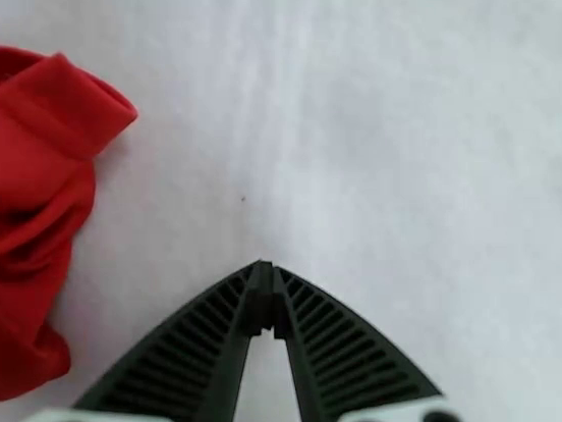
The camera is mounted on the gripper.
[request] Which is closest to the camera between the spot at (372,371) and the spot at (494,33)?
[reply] The spot at (372,371) sits closer.
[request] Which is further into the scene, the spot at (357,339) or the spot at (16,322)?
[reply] It's the spot at (16,322).
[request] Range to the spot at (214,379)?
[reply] 8.8 cm or so.
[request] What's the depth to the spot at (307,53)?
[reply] Looks like 13.8 cm.
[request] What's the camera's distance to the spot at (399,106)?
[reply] I'd say 13.4 cm.
